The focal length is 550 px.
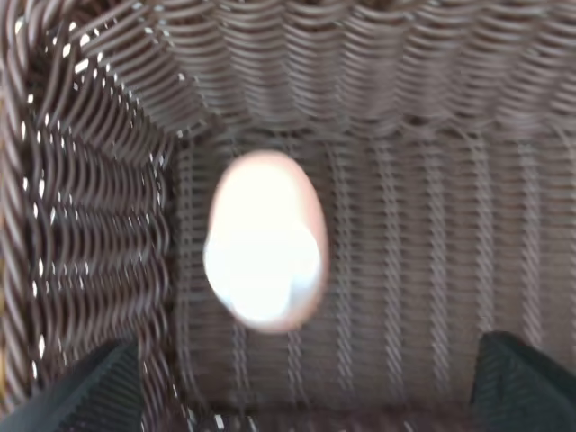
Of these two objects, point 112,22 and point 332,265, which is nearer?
point 112,22

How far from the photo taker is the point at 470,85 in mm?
197

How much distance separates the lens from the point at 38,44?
0.158 meters

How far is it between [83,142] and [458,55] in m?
0.129

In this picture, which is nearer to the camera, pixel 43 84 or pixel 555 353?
pixel 43 84

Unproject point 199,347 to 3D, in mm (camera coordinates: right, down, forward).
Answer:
(-39, 60, 245)

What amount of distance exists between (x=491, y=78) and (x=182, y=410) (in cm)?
18.6

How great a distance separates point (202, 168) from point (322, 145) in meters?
0.055

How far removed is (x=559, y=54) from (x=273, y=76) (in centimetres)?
9.4

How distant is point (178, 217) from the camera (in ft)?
0.804

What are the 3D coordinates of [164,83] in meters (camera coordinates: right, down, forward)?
(-0.045, -0.048, 0.203)

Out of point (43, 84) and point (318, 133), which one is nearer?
point (43, 84)

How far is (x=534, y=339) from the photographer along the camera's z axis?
24.1cm

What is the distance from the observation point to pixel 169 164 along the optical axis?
0.808 ft

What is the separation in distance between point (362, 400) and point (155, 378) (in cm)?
9.1

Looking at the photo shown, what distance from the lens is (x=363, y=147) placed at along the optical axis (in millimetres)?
241

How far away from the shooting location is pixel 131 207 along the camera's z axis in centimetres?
23.1

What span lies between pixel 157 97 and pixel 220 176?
0.157ft

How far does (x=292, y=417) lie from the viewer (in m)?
0.242

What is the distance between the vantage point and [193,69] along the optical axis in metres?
0.197

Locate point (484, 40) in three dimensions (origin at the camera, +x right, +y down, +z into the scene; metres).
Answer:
(0.060, -0.053, 0.168)
